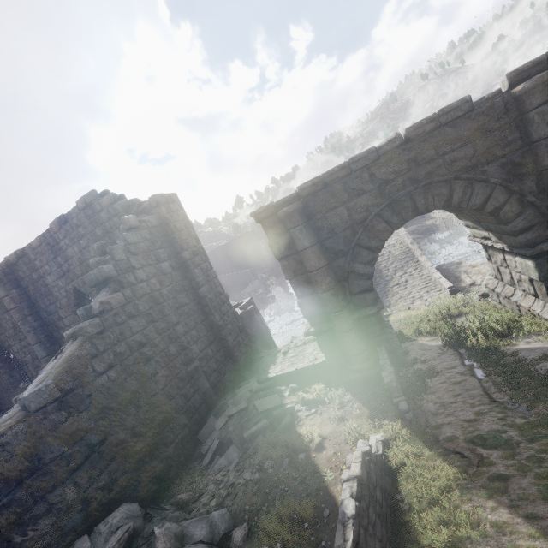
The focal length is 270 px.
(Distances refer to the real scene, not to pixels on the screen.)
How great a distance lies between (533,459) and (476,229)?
6.62 metres

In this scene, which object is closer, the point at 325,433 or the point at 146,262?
the point at 325,433

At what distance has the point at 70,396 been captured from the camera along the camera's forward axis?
18.5 feet

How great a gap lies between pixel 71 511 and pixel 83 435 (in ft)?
3.92

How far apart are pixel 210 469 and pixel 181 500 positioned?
35.5 inches

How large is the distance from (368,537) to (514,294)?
802 cm

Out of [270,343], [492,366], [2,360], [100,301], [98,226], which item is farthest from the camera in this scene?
[2,360]

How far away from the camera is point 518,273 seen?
744 centimetres

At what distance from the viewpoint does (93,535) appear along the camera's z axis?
4.85 m

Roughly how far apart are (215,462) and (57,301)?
11323 mm

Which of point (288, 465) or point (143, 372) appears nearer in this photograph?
point (288, 465)

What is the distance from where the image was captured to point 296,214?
23.2ft

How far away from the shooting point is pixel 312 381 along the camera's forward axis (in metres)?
8.68

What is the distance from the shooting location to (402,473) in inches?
165

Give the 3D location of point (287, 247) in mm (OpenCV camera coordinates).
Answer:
(370, -752, 7637)

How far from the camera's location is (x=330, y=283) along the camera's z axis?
24.0 ft

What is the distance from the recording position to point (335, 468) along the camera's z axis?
5.13 m

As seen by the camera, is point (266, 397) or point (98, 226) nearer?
point (266, 397)

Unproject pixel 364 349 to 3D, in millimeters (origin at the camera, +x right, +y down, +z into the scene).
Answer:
(2496, 2094, 7570)

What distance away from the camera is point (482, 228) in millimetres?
7758

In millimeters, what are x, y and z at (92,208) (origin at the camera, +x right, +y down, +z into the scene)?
(-7149, -2574, 10766)

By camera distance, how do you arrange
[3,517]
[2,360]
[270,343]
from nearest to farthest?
1. [3,517]
2. [270,343]
3. [2,360]

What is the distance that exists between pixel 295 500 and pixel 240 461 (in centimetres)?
221
